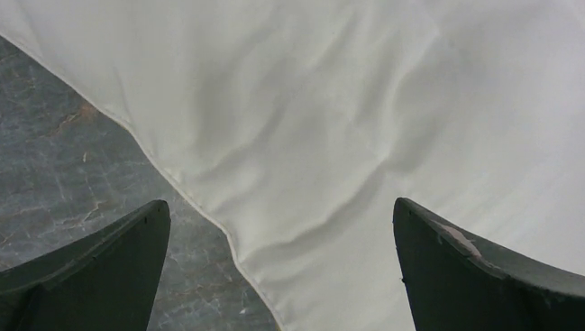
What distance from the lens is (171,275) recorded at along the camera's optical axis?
0.312 metres

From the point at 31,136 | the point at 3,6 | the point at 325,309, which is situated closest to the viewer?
the point at 3,6

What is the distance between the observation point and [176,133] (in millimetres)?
203

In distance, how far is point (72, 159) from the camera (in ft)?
0.926

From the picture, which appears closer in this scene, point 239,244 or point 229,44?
point 229,44

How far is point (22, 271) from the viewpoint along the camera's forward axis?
0.271 feet

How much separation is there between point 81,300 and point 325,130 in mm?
146

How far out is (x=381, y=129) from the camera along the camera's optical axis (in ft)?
0.675

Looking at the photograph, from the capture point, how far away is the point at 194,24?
189 mm

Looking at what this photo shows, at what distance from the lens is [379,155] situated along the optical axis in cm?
21.0

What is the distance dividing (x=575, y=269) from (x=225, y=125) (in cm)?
20.1

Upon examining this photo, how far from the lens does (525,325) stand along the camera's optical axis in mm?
69

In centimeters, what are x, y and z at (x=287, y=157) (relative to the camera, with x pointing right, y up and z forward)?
(-0.3, 0.4, 21.0)

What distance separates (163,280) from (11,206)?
0.127 metres

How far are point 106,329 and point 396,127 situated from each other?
0.160 metres

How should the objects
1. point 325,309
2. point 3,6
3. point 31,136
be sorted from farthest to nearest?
point 31,136
point 325,309
point 3,6

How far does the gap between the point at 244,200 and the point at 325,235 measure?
0.164 feet

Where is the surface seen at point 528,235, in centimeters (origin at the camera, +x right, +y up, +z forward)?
(12.6, -3.8, 21.0)

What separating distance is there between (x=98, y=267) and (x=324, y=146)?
0.451ft

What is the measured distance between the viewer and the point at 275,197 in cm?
21.7

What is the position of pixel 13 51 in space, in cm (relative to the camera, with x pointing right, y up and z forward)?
(-19.2, 7.8, 26.1)

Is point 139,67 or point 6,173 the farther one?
point 6,173
